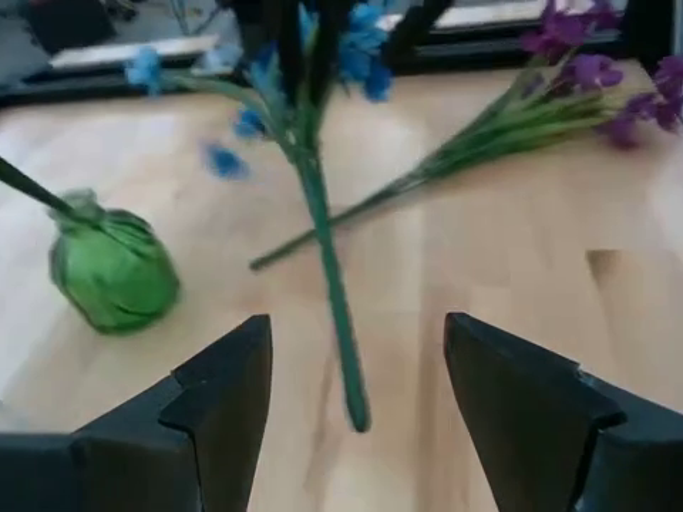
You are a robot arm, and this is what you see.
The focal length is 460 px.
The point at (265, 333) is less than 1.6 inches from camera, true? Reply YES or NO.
NO.
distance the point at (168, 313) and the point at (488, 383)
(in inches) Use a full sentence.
Going straight from the point at (168, 313) to the point at (488, 383) covers 9.5 inches.
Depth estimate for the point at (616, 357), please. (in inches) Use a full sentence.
By my estimate, the point at (616, 357) is 9.0 inches from the camera.
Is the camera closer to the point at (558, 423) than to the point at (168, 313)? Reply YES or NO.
YES.
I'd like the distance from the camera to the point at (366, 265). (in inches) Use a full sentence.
Relative to the camera, the point at (366, 265) sits at a depth of 11.6 inches.
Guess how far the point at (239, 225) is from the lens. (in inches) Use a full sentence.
In camera coordinates, the point at (239, 225) has a depth of 13.4 inches.
